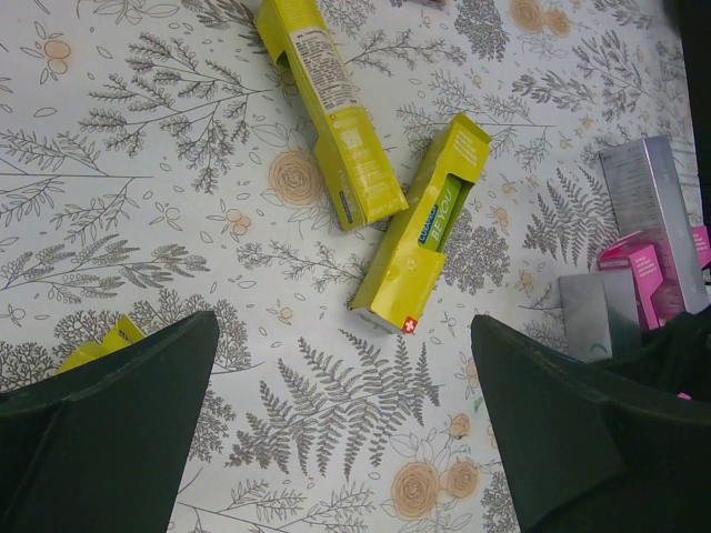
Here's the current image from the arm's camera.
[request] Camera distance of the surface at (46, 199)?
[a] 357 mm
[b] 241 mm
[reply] b
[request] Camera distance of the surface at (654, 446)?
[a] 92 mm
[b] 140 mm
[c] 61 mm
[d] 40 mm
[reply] c
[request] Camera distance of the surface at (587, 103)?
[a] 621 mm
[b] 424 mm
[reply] b
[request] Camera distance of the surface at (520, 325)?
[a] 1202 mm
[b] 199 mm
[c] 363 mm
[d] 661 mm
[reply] c
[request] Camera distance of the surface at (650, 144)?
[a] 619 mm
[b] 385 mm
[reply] b
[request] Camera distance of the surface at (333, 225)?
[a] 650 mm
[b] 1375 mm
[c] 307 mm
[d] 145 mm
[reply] c
